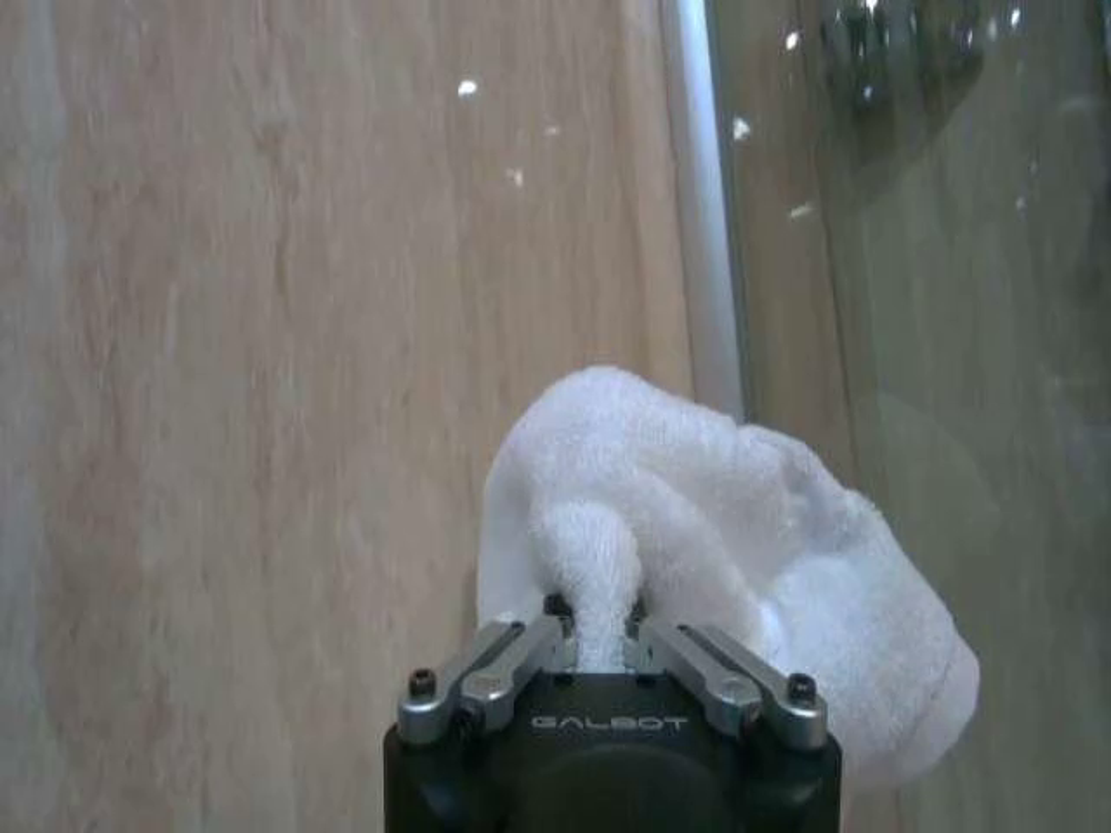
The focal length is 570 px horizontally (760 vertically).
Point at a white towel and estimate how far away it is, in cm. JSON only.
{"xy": [627, 493], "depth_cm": 19.4}
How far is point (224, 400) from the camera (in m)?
0.204
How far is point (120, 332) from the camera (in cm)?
18.3
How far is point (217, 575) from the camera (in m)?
0.197
